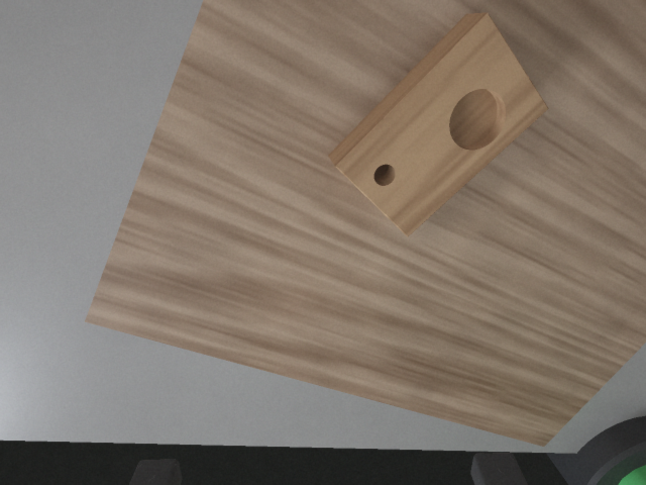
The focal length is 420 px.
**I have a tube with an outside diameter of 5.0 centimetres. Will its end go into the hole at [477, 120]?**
no

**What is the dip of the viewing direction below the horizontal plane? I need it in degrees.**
~61°

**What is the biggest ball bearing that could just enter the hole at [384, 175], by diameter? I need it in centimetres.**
~0.9 centimetres

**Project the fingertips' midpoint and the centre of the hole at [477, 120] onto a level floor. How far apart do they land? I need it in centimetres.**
~9.8 centimetres

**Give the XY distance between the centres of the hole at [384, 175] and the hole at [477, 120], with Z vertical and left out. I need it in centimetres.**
~4.2 centimetres

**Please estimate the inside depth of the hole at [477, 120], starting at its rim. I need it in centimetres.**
~0.6 centimetres

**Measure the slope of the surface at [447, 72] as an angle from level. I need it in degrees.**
~0°

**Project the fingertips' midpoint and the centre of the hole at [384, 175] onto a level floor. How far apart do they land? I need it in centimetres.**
~5.8 centimetres

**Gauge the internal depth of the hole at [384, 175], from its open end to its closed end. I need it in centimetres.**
~1.0 centimetres

